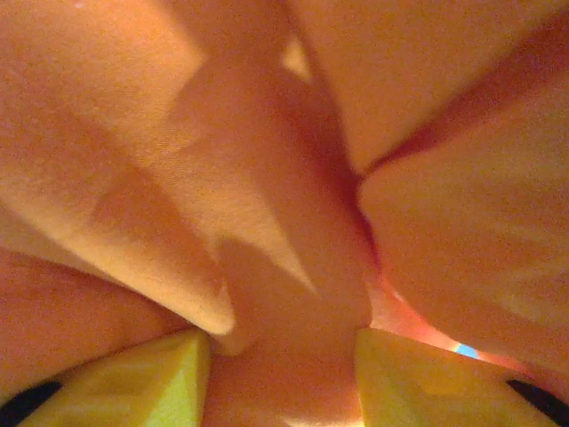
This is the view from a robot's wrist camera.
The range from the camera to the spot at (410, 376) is 6.5 centimetres.
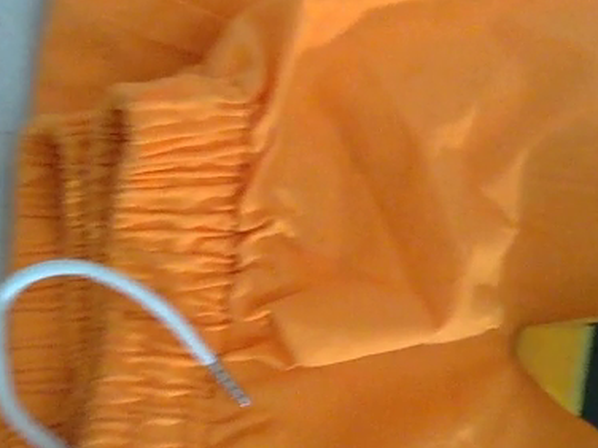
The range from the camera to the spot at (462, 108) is 23.0 centimetres.
